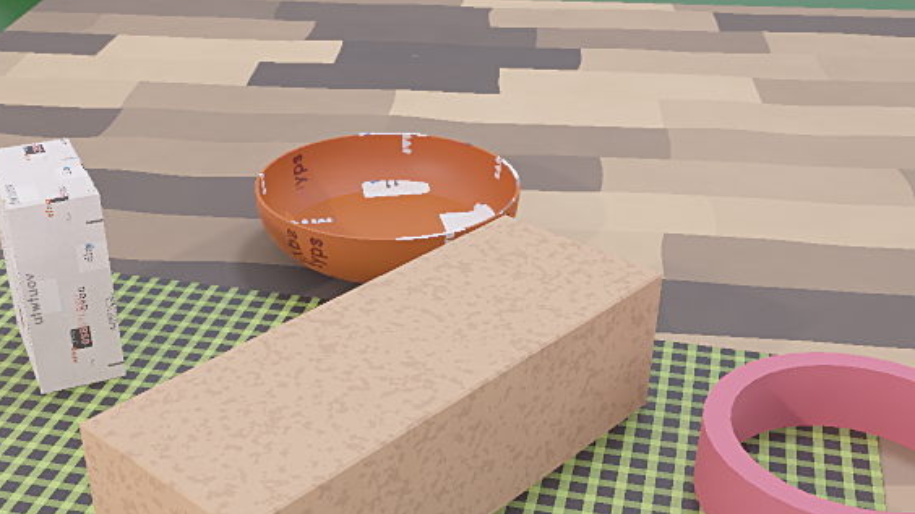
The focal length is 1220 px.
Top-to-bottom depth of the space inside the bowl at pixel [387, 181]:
2.3 centimeters
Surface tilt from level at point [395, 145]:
85 deg
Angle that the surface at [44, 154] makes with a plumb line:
90 deg
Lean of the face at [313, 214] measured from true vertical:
89 deg
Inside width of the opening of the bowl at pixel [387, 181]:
10.7 centimeters
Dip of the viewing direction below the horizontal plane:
27 deg
